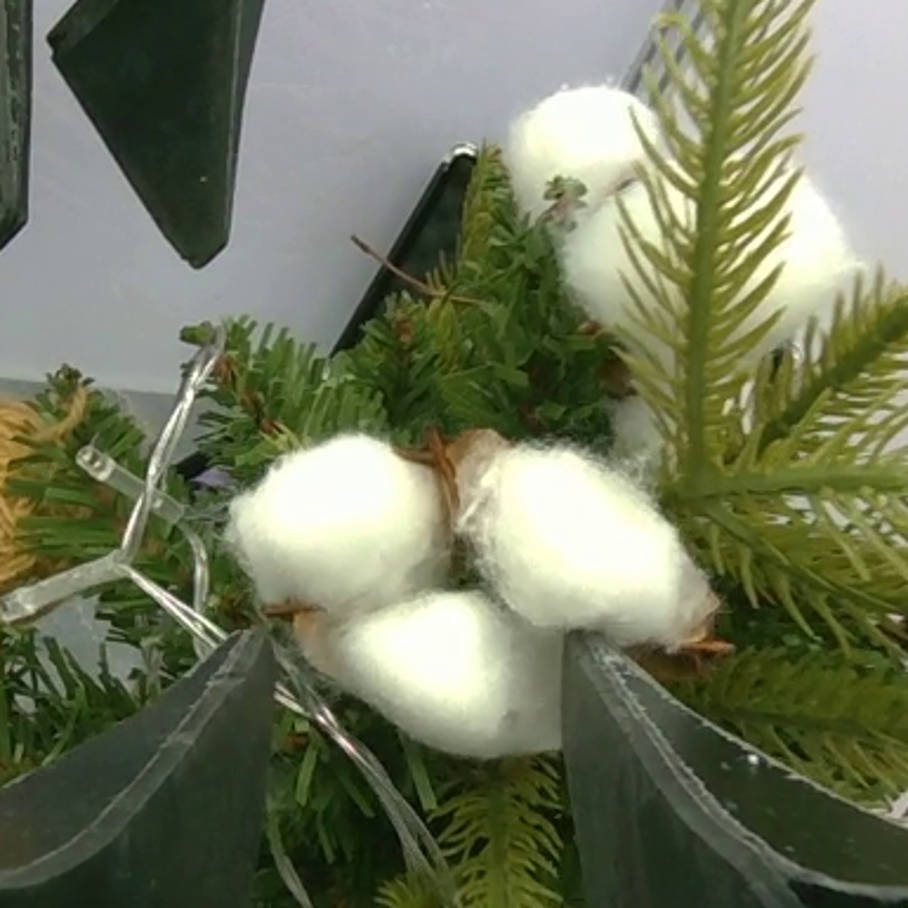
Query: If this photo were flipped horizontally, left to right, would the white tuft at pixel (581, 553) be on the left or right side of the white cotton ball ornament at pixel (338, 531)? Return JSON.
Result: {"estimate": "left"}
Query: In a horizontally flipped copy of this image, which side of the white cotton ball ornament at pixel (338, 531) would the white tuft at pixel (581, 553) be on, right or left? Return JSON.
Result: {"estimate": "left"}
